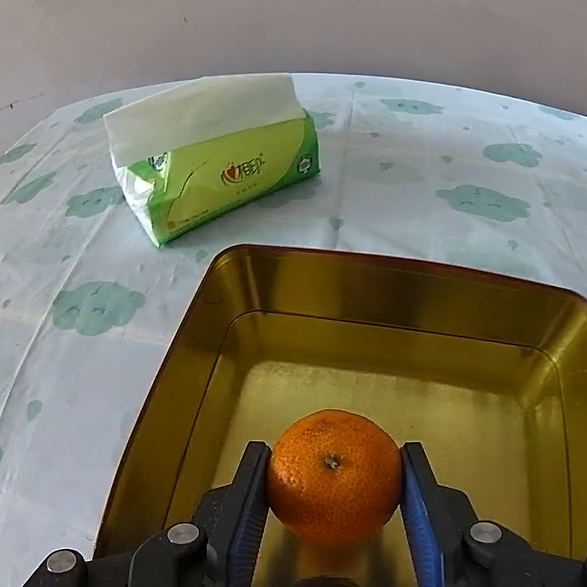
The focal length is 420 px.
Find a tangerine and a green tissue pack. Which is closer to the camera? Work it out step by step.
Tangerine: pixel (336, 466), depth ≈ 10.4 cm
Green tissue pack: pixel (196, 150), depth ≈ 23.0 cm
Compare the depths: 10.4 < 23.0
Closer: tangerine
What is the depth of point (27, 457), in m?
0.170
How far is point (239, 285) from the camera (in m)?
0.194
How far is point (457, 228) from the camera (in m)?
0.268
